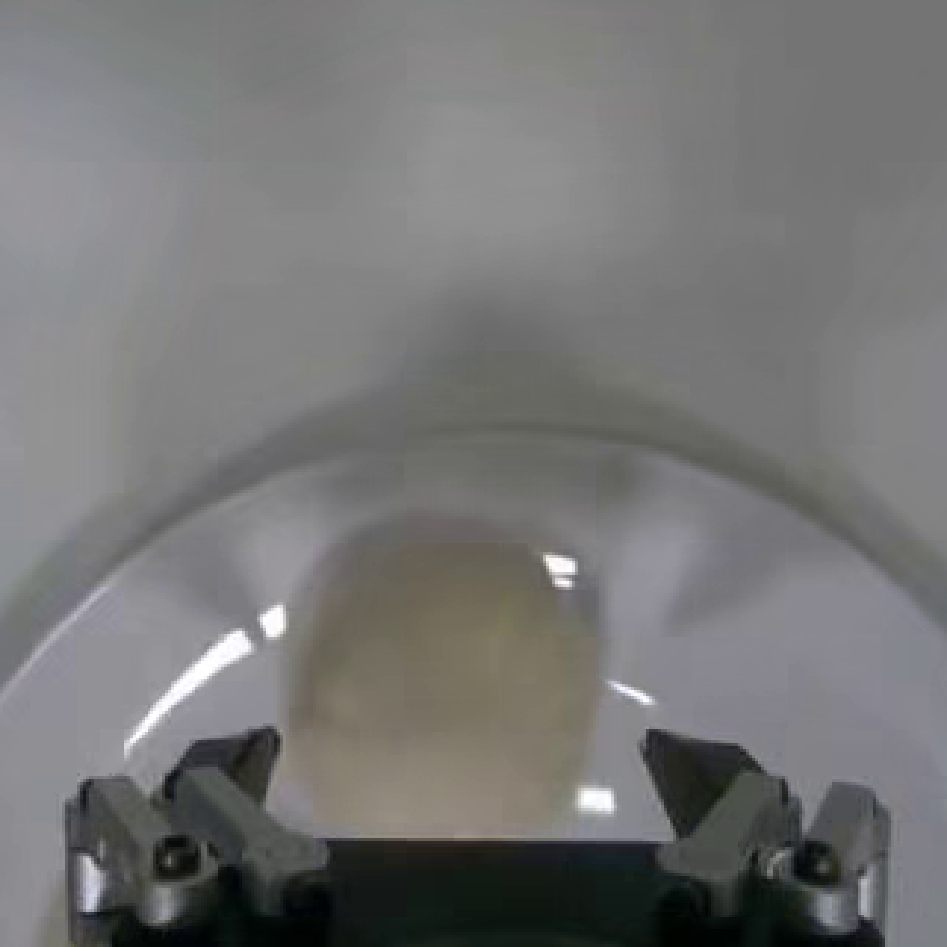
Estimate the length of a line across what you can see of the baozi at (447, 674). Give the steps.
True span ≈ 8.8 cm
Edge pixels: (281, 674), (603, 674)
Span in pixels = 603 - 281 = 322 px
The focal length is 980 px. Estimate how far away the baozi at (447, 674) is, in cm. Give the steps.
Distance from the camera = focal length * true span / span in pixels = 980 * 8.8 / 322 = 26.8 cm
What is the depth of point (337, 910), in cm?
14.6
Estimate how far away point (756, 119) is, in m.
0.290
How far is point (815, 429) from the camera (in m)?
0.286
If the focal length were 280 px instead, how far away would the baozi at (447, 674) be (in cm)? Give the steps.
Distance from the camera = focal length * true span / span in pixels = 280 * 8.8 / 322 = 7.7 cm
